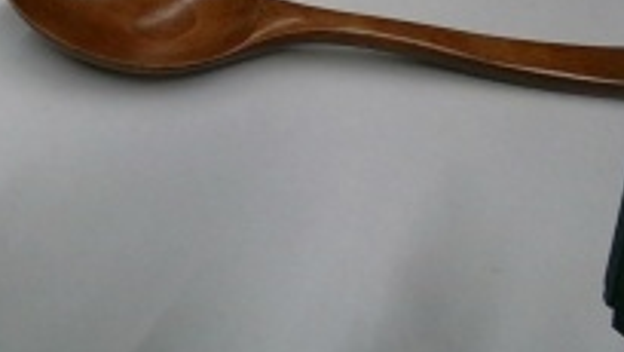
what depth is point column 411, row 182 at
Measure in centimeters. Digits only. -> 16.2
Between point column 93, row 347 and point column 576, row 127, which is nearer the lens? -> point column 93, row 347
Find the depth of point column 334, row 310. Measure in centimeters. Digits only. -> 14.1
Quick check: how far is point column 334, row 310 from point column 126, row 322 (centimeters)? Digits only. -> 4.2
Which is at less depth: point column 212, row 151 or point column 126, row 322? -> point column 126, row 322
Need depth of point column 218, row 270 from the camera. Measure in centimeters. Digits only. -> 14.1
